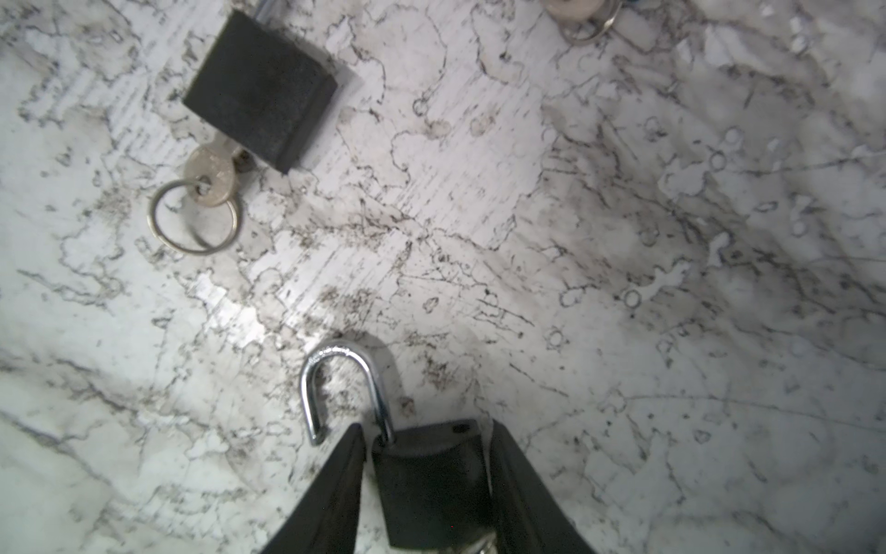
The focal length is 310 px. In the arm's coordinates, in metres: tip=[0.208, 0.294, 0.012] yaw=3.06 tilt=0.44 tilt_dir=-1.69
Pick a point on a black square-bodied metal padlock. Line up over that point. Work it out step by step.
Black square-bodied metal padlock: pixel (432, 484)
Spot straight below the gripper: (426, 442)
Offset right in the image ≈ 0.001 m
Offset up in the image ≈ -0.005 m
Image right, in the arm's axes = (cos(yaw), sin(yaw)) = (cos(3.06), sin(3.06)) = (-0.997, 0.082)
Image up, in the arm's axes = (-sin(yaw), cos(yaw)) = (-0.082, -0.997)
Move = offset right × image right + offset up × image up = 0.001 × (-0.997, 0.082) + (-0.005) × (-0.082, -0.997) = (-0.001, 0.005) m
Target = tip + move = (0.208, 0.294) + (-0.001, 0.005) = (0.207, 0.299) m
Length of the move = √((-0.001)² + 0.005²) = 0.005 m
Lined up before moving (within 0.02 m)? 0.005 < 0.02, so yes
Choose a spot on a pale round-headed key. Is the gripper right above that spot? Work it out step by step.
Pale round-headed key: pixel (211, 177)
Spot straight below the gripper: (426, 442)
Offset right in the image ≈ -0.059 m
Offset up in the image ≈ 0.073 m
Image right, in the arm's axes = (cos(yaw), sin(yaw)) = (cos(3.06), sin(3.06)) = (-0.997, 0.082)
Image up, in the arm's axes = (-sin(yaw), cos(yaw)) = (-0.082, -0.997)
Move = offset right × image right + offset up × image up = -0.059 × (-0.997, 0.082) + 0.073 × (-0.082, -0.997) = (0.053, -0.078) m
Target = tip + move = (0.208, 0.294) + (0.053, -0.078) = (0.261, 0.216) m
Length of the move = √(0.053² + (-0.078)²) = 0.094 m
Lined up (within 0.02 m)? 0.094 ≥ 0.02, so no
